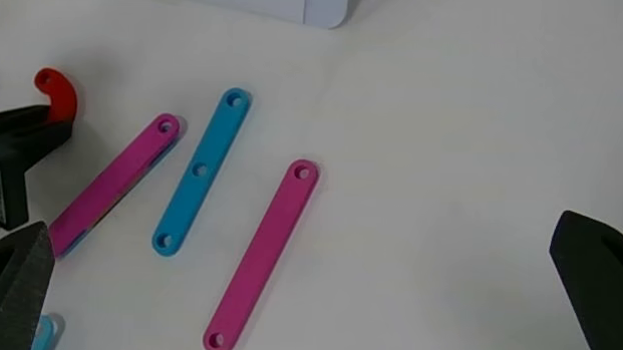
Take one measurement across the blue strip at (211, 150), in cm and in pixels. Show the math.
True span: about 12.1 cm
Edge pixels: (160, 254), (241, 91)
Apparent span = sqrt((241 - 160)^2 + (254 - 91)^2) = 182 px
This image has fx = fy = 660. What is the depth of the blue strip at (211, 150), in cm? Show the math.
Depth = focal length * true span / apparent span = 660 * 12.1 / 182 = 43.9 cm
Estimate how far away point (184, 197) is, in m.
0.417
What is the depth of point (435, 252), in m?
0.366
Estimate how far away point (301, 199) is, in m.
0.394
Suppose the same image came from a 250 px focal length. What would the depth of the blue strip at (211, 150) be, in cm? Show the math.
Depth = focal length * true span / apparent span = 250 * 12.1 / 182 = 16.6 cm
